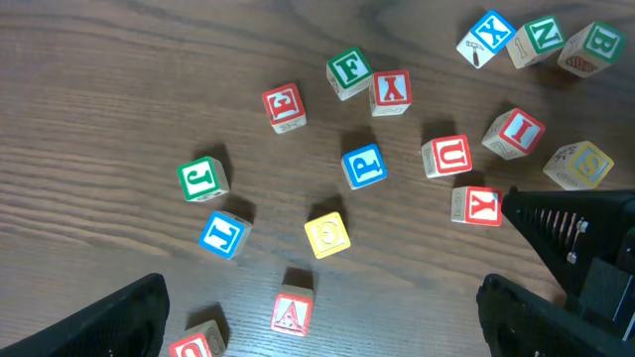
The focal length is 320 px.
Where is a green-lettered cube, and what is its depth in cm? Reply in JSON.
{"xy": [201, 173], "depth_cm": 26.6}
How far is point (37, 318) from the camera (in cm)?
28.6
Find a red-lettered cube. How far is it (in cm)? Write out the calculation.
Pixel: (281, 99)
Opposite edges: (268, 114), (301, 103)
Apparent span = √((301 - 268)² + (114 - 103)²) = 35 px
Real span ≈ 2.9 cm
Depth = focal length · real span / apparent span = 320 · 2.9 / 35 = 26.5 cm
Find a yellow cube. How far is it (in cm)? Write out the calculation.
Pixel: (324, 228)
Opposite edges: (321, 217), (334, 253)
Apparent span = √((334 - 321)² + (253 - 217)²) = 38 px
Real span ≈ 3.0 cm
Depth = focal length · real span / apparent span = 320 · 3.0 / 38 = 25.3 cm
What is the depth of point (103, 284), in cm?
28.8
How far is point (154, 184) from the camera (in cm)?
29.6
